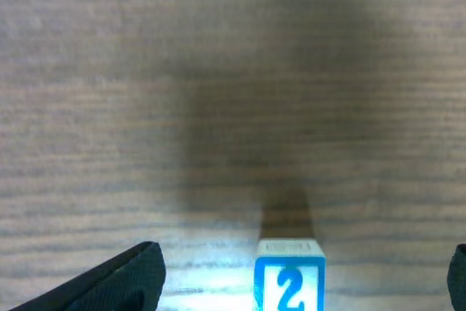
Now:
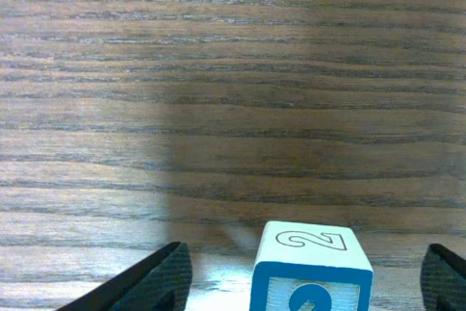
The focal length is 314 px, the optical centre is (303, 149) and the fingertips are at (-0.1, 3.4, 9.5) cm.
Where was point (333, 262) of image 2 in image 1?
[302, 255]
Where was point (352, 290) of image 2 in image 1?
[314, 269]
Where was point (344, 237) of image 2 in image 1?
[309, 243]
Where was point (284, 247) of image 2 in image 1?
[272, 251]
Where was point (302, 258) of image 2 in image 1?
[283, 254]
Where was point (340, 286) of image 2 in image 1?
[306, 268]
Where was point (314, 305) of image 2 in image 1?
[292, 281]
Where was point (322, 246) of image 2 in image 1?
[295, 249]
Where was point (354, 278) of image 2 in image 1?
[314, 262]
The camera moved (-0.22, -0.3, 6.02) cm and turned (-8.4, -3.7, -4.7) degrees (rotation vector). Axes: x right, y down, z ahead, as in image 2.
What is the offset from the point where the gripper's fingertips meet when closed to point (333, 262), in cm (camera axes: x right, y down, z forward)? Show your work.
In image 1: (302, 255)
Lens distortion: small
With the camera's turn undone = (302, 255) rotated by (8.4, 3.7, 4.7) degrees = (315, 206)
Disparity in y = 206 − 262 = -56 px
Pixels from centre = 206 − 149 = 57 px
Depth = (focal length × move down − pixels from centre × move ahead) / disparity = (314 × (-0.3) − 57 × 6.02) / (-56) = (-94.2 − 343.14) / (-56) = -437.34 / (-56) = 7.8 cm
Right of the camera = (x − centre x) × depth / focal length = (333 − 303) × 7.8 / 314 = 0.7 cm
Down from the camera = (y − centre y) × depth / focal length = (262 − 149) × 7.8 / 314 = 2.8 cm
From the fingertips = (right, down, depth) − fingertips = (0.7, 2.8, 7.8) − (-0.1, 3.4, 9.5) = (0.8, -0.6, -1.7) cm
Would the fingertips close on that exact spot? maybe
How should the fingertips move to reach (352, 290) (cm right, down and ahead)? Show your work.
In image 1: (314, 269)
Lens distortion: small
With the camera's turn undone = (314, 269) rotated by (8.4, 3.7, 4.7) degrees = (326, 220)
Disparity in y = 220 − 290 = -70 px
Pixels from centre = 220 − 149 = 71 px
Depth = (focal length × move down − pixels from centre × move ahead) / disparity = (314 × (-0.3) − 71 × 6.02) / (-70) = (-94.2 − 427.42) / (-70) = -521.62 / (-70) = 7.5 cm
Right of the camera = (x − centre x) × depth / focal length = (352 − 303) × 7.5 / 314 = 1.2 cm
Down from the camera = (y − centre y) × depth / focal length = (290 − 149) × 7.5 / 314 = 3.4 cm
From the fingertips = (right, down, depth) − fingertips = (1.2, 3.4, 7.5) − (-0.1, 3.4, 9.5) = (1.3, 0.0, -2.0) cm
Would the fingertips close on that exact spot? yes
